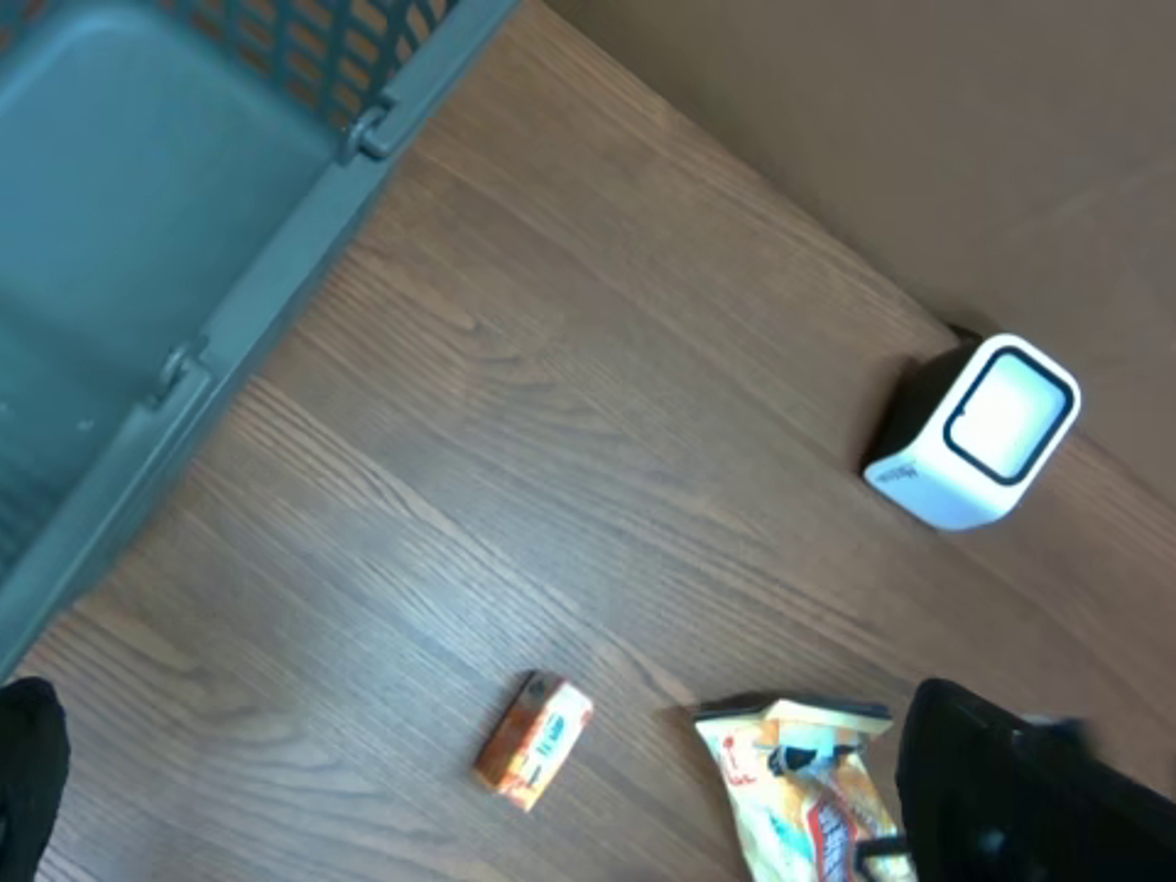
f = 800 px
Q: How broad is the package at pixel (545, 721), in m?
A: About 0.045 meters, judging by the image.
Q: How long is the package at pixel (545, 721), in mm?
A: Best guess, 74 millimeters.
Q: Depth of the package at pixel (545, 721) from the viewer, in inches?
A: Close to 18.9 inches.
